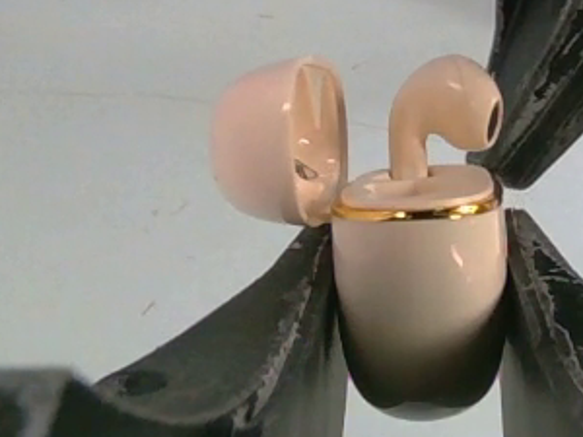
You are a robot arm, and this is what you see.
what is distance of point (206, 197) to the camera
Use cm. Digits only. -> 43.6
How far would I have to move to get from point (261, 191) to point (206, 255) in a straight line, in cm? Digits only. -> 31.8
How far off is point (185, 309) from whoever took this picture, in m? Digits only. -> 0.408
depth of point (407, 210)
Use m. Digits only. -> 0.100
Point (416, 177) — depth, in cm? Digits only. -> 12.1
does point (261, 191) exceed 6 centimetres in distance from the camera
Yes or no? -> Yes.
